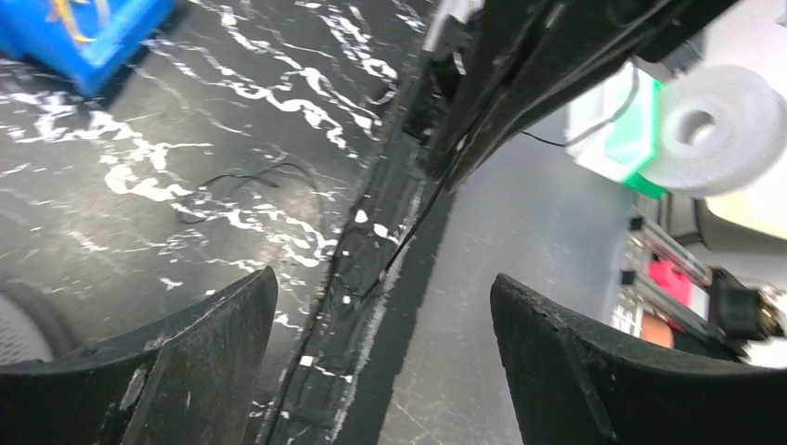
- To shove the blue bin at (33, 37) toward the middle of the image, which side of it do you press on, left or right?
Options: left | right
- left
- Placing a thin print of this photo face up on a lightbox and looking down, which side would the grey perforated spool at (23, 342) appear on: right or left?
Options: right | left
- left
